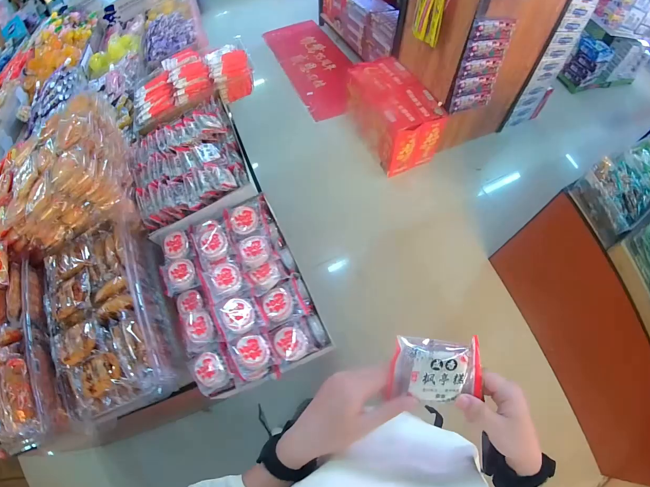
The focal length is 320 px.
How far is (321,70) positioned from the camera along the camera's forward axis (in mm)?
2222

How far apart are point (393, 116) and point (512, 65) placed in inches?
31.31

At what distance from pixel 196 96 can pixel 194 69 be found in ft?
0.321

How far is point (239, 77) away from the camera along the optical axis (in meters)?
0.803

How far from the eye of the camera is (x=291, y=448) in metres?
0.263

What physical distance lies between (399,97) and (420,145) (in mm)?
293

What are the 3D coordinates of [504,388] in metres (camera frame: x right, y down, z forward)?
(0.169, 0.141, 0.254)

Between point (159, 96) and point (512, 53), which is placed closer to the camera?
point (159, 96)

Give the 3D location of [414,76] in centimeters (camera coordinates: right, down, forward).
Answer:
(47.3, -95.3, 160.4)

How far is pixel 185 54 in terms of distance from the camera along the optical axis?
0.848 meters

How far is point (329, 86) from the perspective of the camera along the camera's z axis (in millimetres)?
2142

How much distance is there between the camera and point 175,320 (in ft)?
1.962

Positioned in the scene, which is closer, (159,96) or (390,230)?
(159,96)

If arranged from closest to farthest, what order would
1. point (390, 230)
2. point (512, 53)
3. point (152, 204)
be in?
point (152, 204) → point (512, 53) → point (390, 230)

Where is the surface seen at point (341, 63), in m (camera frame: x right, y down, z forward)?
(0.083, -1.389, 2.216)

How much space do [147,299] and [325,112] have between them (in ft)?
6.116

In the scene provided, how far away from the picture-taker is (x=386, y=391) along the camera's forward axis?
28.0 centimetres

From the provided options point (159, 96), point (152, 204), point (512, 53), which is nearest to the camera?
point (152, 204)

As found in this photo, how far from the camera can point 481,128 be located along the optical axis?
5.859 ft

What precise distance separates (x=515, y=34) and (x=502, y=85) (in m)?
0.355

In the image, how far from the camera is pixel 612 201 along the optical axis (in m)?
0.733

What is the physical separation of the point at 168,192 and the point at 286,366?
42.4cm
